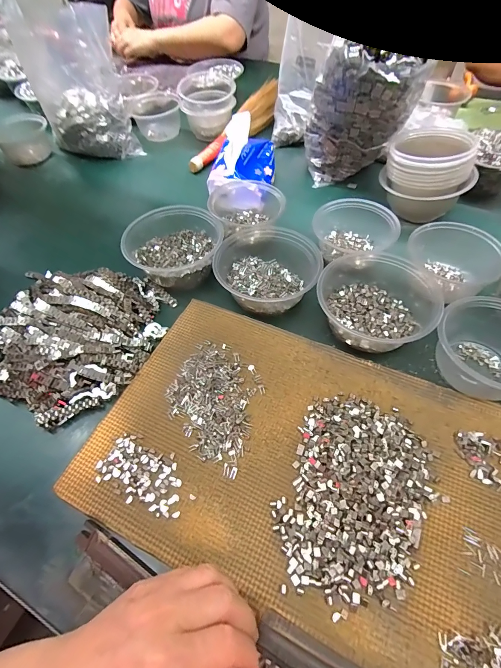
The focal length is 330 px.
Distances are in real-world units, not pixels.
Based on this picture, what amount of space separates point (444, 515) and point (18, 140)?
2.913ft

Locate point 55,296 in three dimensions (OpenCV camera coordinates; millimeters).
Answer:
(-233, -45, 394)

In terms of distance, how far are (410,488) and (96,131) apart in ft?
2.504

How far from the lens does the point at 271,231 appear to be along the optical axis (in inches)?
19.93

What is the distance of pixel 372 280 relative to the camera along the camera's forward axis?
0.441 m

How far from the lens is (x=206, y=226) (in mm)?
499

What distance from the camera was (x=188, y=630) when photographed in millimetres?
208

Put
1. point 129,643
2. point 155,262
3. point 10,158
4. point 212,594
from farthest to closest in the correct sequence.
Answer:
point 10,158
point 155,262
point 212,594
point 129,643

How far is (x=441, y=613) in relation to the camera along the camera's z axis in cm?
25.7

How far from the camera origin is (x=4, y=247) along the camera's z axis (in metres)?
0.557

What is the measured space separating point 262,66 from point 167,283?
0.977m

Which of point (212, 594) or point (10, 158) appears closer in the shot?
point (212, 594)

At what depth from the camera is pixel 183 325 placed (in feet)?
1.402

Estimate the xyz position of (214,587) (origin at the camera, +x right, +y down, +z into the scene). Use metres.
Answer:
(-0.024, 0.173, 0.228)

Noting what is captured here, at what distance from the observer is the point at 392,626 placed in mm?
254

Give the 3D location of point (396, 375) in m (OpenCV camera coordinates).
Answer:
(0.165, 0.048, 0.377)

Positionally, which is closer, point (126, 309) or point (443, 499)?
point (443, 499)

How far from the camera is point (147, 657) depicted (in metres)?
0.189

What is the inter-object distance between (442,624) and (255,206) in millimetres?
544

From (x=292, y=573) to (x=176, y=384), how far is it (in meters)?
0.206

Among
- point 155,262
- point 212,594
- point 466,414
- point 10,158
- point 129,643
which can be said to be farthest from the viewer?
point 10,158

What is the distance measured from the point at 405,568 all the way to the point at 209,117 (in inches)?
30.73
